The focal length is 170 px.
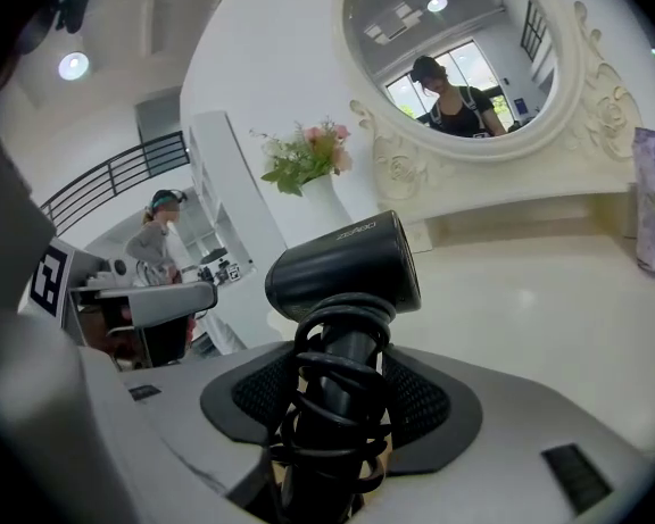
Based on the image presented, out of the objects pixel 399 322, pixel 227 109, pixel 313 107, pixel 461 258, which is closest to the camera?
pixel 399 322

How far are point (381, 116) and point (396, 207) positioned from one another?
0.24 meters

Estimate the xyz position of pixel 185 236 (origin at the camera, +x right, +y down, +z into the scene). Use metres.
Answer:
(-2.799, -0.459, 2.876)

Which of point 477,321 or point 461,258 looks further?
point 461,258

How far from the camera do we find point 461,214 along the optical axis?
32.1cm

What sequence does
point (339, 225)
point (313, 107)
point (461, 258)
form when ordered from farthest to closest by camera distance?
point (313, 107)
point (339, 225)
point (461, 258)

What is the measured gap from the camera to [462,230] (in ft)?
1.08

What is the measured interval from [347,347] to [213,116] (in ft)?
4.82

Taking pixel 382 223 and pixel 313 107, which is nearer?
pixel 382 223

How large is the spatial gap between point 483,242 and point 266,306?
1.15 m

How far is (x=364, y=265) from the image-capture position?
10.0 centimetres

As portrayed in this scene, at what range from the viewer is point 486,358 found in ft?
0.36

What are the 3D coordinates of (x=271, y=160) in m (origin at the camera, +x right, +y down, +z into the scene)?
(-0.118, -0.205, 0.313)

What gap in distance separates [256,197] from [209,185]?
0.38 meters

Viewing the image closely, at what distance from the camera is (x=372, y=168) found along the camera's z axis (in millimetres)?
425

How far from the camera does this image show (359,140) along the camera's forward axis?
0.40 m

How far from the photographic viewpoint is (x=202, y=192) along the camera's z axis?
1.28 metres

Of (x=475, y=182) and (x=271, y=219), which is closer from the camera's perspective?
(x=475, y=182)

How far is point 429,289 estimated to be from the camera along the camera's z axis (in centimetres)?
23.8

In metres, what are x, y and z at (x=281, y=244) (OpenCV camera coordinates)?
(-0.313, -0.114, 1.147)

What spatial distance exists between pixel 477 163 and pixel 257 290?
118.1 cm

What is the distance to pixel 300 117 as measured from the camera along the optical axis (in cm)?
49.6

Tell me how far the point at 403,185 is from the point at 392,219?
0.37m
